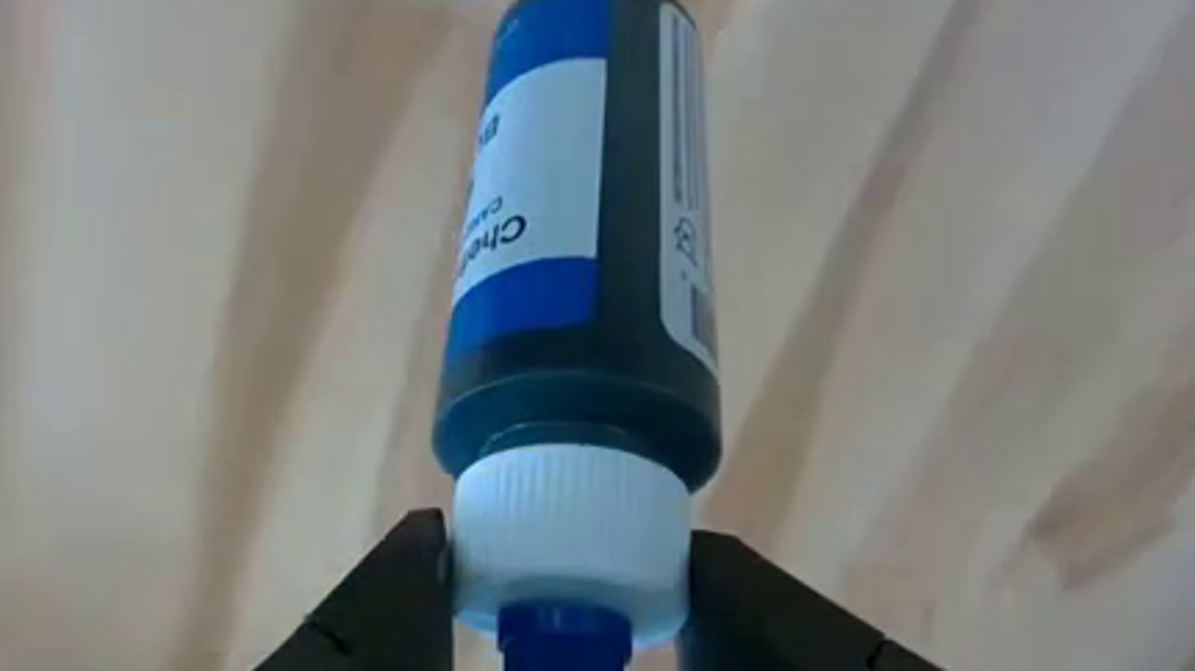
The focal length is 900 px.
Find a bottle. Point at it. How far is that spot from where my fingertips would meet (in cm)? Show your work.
Where the fingertips would meet: at (587, 562), depth ≈ 11.0 cm
Bottle: at (580, 367), depth ≈ 9.2 cm
Ahead = object depth − fingertip depth = 9.2 − 11.0 = -1.8 cm
Right of the fingertips ≈ -0.2 cm
Down from the fingertips ≈ -2.3 cm
Total distance = √(ahead² + right² + down²) = √((-1.8)² + (-0.2)² + (-2.3)²) = 2.9 cm
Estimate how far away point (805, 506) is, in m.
0.245
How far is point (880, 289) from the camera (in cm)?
21.5
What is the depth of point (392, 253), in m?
0.209
